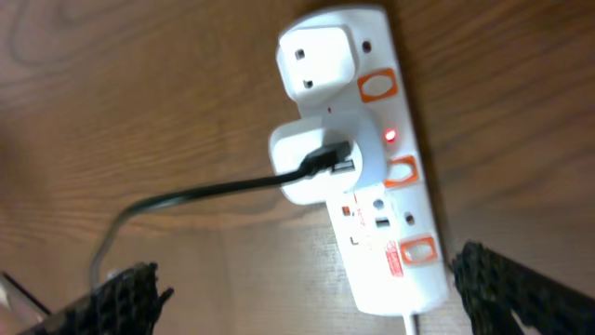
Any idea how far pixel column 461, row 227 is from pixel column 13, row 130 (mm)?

534 millimetres

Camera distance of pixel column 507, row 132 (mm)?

182 millimetres

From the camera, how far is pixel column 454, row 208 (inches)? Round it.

8 inches

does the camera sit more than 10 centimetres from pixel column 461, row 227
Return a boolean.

True

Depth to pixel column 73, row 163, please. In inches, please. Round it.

14 inches

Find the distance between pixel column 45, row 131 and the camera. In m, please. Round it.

0.37 metres

